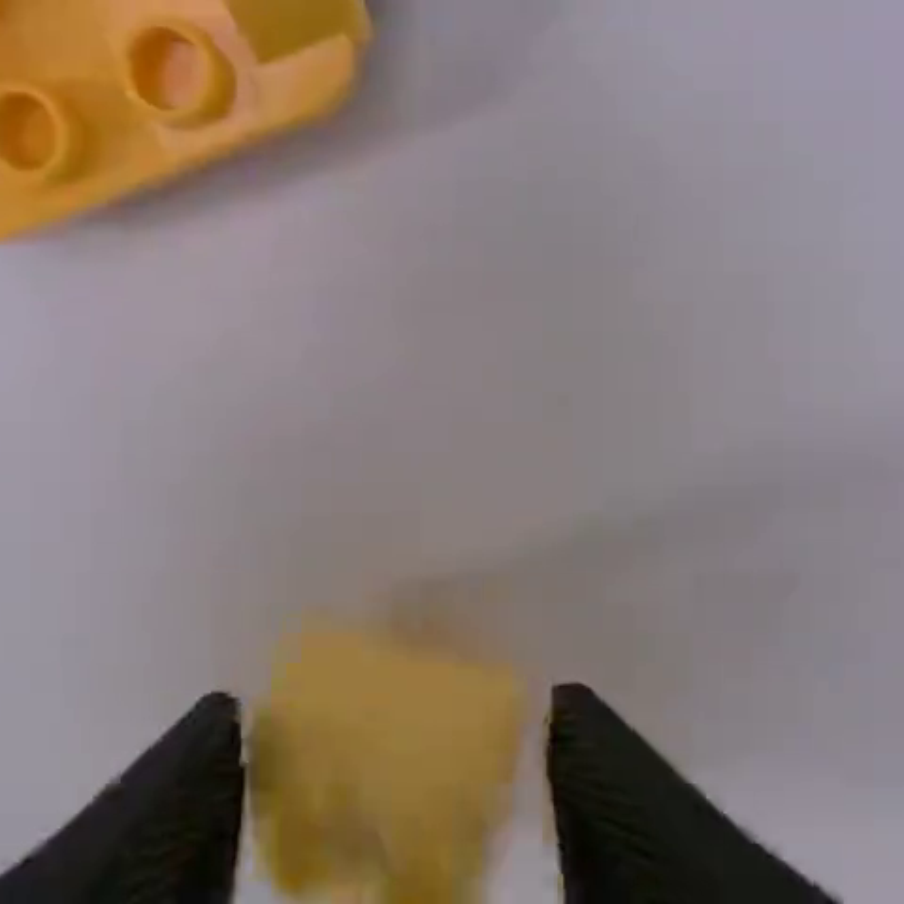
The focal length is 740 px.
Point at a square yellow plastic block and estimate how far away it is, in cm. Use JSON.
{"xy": [385, 742], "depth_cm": 8.8}
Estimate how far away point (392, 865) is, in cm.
8.3
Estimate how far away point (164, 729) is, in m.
0.127
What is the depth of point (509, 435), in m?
0.106
